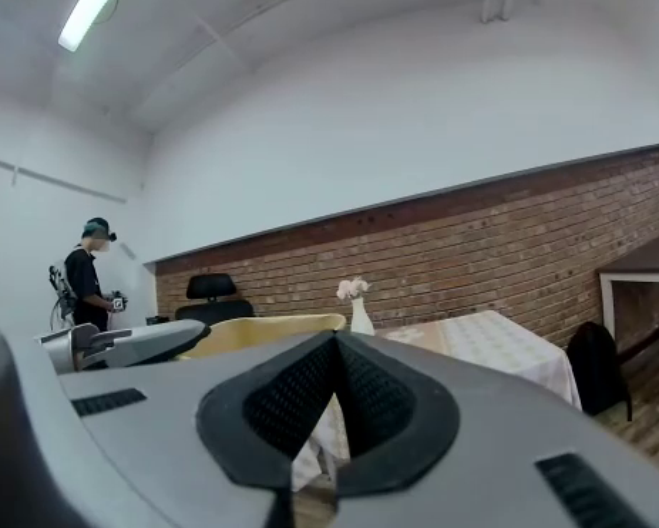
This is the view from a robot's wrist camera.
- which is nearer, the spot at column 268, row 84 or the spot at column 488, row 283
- The spot at column 488, row 283
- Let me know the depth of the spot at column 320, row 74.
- About 4.2 ft
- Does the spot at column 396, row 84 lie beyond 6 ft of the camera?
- No
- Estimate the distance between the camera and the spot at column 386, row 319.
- About 4.2 ft
